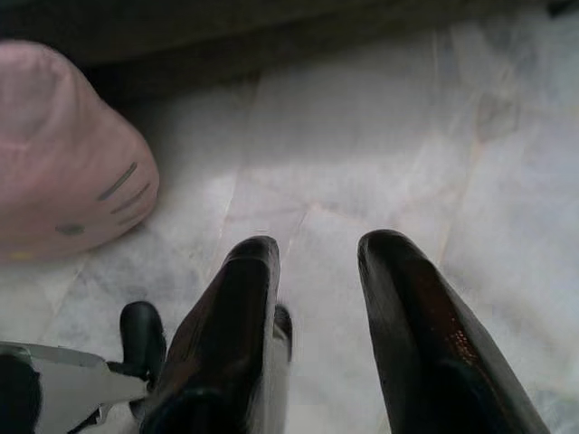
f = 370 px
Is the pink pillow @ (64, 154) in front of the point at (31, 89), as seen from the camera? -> No.
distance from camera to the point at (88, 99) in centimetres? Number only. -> 42.7
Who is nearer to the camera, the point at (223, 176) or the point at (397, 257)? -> point at (397, 257)
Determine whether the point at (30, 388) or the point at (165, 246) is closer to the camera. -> point at (30, 388)
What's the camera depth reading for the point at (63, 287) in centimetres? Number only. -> 64.7
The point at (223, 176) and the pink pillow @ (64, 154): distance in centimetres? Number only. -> 27.3
